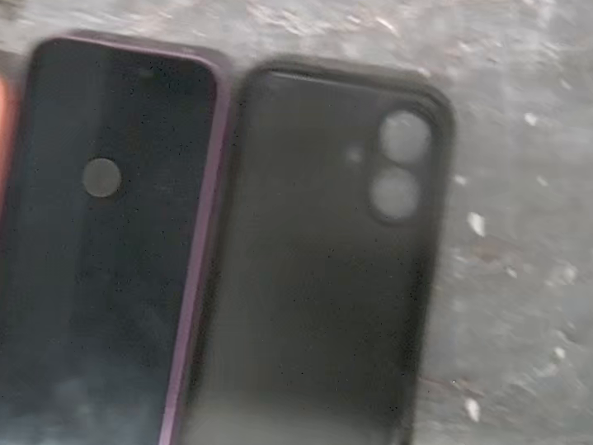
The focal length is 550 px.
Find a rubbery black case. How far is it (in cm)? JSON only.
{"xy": [312, 322], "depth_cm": 18.5}
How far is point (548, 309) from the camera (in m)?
0.184
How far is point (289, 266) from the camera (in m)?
0.187
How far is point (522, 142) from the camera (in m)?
0.190
